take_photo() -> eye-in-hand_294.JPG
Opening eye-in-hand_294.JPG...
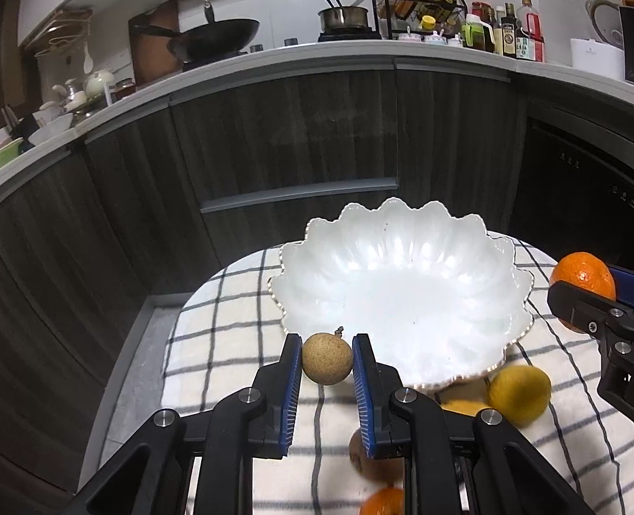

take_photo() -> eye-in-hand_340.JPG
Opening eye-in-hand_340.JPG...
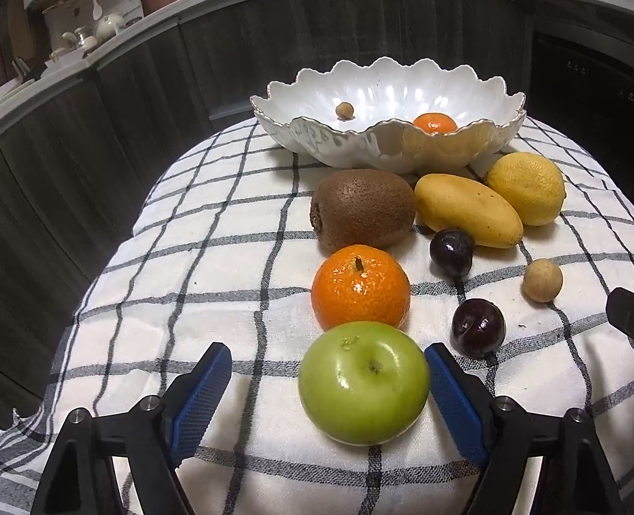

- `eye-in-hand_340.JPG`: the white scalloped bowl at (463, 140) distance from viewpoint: 17 centimetres.
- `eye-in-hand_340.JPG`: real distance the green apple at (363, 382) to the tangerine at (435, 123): 22 centimetres.
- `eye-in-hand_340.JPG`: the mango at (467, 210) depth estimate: 15 centimetres.
